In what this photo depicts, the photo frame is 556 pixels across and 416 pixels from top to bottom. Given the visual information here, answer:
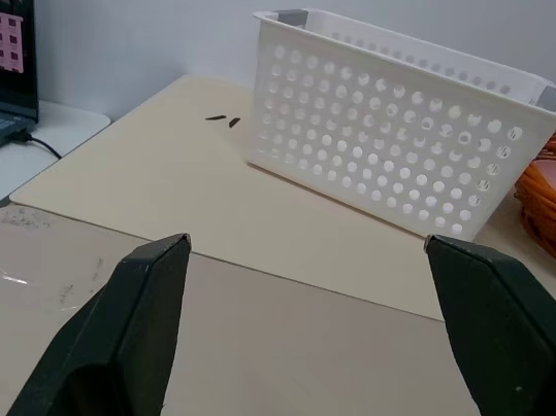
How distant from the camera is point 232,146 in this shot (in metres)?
0.433

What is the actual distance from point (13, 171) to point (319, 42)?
378 mm

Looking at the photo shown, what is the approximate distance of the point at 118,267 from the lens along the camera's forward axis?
76 mm

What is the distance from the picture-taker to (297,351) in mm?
229

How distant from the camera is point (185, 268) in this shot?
0.327ft

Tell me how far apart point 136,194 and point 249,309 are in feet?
0.470

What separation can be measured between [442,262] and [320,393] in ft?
0.458

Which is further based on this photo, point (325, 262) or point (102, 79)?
point (102, 79)

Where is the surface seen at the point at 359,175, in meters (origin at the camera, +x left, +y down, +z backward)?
(-0.070, -0.028, -0.356)

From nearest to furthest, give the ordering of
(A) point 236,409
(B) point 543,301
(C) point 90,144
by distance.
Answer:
(B) point 543,301 < (A) point 236,409 < (C) point 90,144

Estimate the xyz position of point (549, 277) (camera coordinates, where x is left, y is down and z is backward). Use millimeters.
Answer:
(-238, 61, -355)

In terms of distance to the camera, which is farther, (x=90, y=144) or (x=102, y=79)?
(x=102, y=79)

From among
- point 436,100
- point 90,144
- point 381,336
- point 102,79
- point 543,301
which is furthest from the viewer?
point 102,79

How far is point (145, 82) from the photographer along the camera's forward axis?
0.603 metres

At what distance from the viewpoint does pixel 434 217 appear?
1.123 feet

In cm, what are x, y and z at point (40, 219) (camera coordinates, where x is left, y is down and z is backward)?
(16.2, 0.8, -27.5)

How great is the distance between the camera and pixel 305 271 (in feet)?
0.959

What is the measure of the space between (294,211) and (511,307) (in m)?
0.289

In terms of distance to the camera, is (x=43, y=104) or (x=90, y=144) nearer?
(x=90, y=144)

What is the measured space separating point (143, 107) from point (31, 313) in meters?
0.316

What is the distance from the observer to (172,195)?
0.336 metres

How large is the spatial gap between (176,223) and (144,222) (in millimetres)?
23

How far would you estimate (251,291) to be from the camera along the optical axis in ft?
0.859
